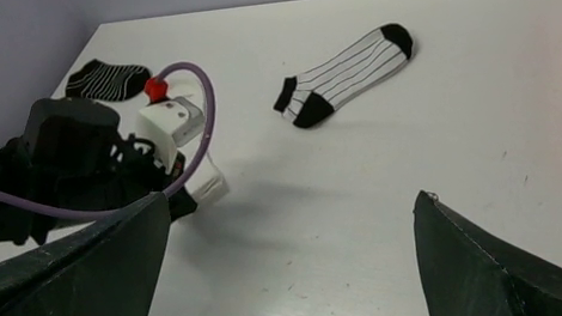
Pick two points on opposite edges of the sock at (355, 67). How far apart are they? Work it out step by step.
Real span ≈ 19.8 cm
Edge pixels: (282, 112), (409, 36)
Span in the image = √((409 - 282)² + (112 - 36)²) = 148 px
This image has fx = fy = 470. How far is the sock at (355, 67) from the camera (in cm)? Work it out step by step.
Depth = focal length × real span / span in the image = 470 × 19.8 / 148 = 62.9 cm
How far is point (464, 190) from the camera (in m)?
0.493
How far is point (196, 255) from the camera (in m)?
0.567
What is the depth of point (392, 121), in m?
0.576
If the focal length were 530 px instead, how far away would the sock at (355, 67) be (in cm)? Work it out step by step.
Depth = focal length × real span / span in the image = 530 × 19.8 / 148 = 70.9 cm
